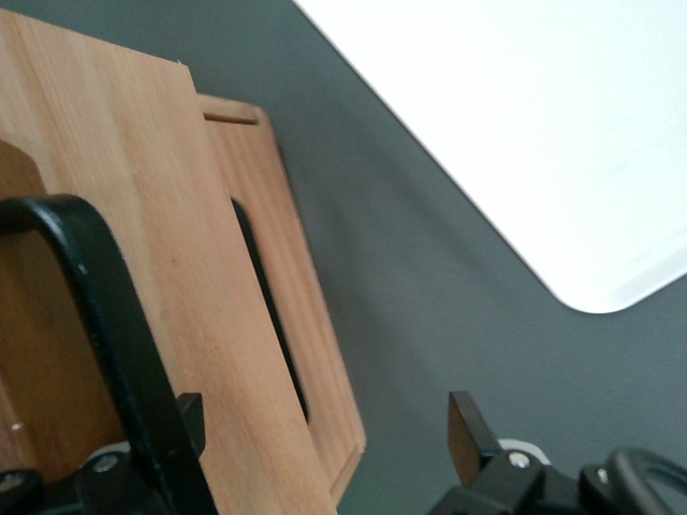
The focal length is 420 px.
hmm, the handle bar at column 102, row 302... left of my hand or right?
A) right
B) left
B
